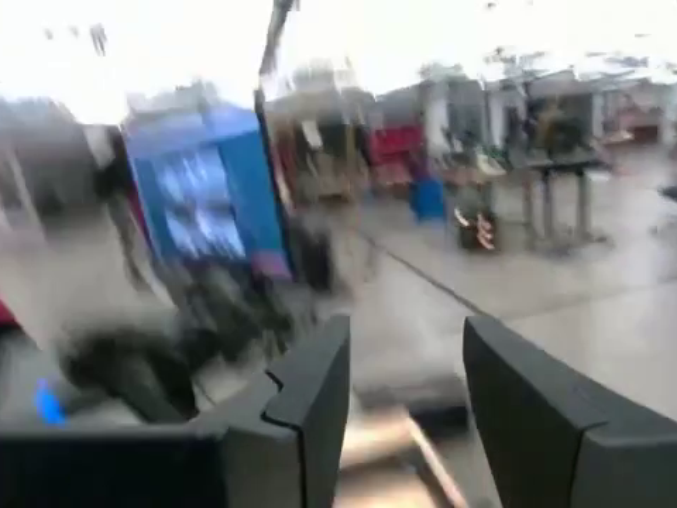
Q1. Estimate depth: pixel column 454, row 325. Measure in feet. Roughly is fine. Leave out the unit.
A1. 11

Q2. how far pixel column 611, row 397 from pixel column 382, row 96
Measure in feet. Roughly is fine. Leave out the unit.
A2. 20

Q3. Which is closer: pixel column 460, row 138, pixel column 611, row 397?
A3. pixel column 611, row 397

